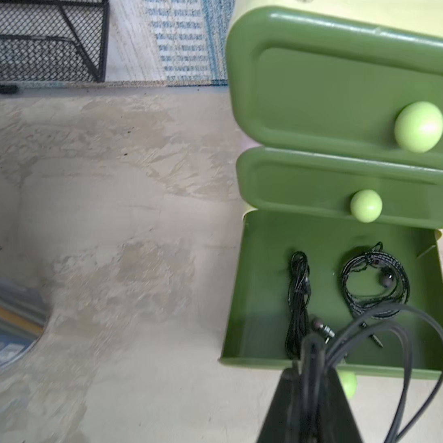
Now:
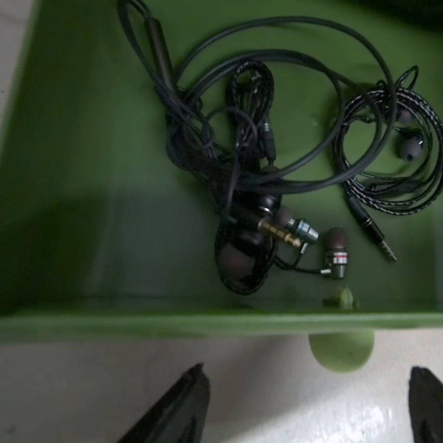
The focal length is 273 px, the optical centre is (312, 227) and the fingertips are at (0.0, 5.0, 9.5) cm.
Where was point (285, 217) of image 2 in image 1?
[318, 324]
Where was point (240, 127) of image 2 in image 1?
[297, 282]
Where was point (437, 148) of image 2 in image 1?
[400, 280]
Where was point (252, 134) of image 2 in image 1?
[299, 284]
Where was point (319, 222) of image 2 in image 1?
[335, 326]
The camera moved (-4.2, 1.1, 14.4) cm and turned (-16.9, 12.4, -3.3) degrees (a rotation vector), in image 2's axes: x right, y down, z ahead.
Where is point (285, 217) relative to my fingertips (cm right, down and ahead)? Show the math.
In image 1: (318, 324)
Lens distortion: small
Without the rotation = (318, 324) rotated by (16.9, -12.4, 3.3) degrees = (256, 239)
Shift in x = 256 - 285 = -29 px
Pixels from centre = 256 - 312 = -56 px
Depth = (focal length × move right - pixels from centre × move ahead) / shift = (273 × (-4.2) - (-56) × 14.4) / (-29) = (-1146.6 - (-806.4)) / (-29) = -340.2 / (-29) = 11.7 cm
Right of the camera = (x - centre x) × depth / focal length = (285 - 312) × 11.7 / 273 = -1.2 cm
Down from the camera = (y - centre y) × depth / focal length = (217 - 227) × 11.7 / 273 = -0.4 cm
Offset = (right, down, depth) - fingertips = (-1.2, -0.4, 11.7) - (0.0, 5.0, 9.5) = (-1.2, -5.4, 2.2) cm
Between the fingers? no
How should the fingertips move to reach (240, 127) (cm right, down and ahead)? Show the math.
In image 1: (297, 282)
Lens distortion: small, but non-square pixels can throw off triangulation
Depth by eye ≈ 12.1 cm
Right of the camera ≈ -3.2 cm
Down from the camera ≈ -4.1 cm
Offset = (right, down, depth) - fingertips = (-3.2, -4.1, 12.1) - (0.0, 5.0, 9.5) = (-3.2, -9.1, 2.6) cm
Between the fingers? no
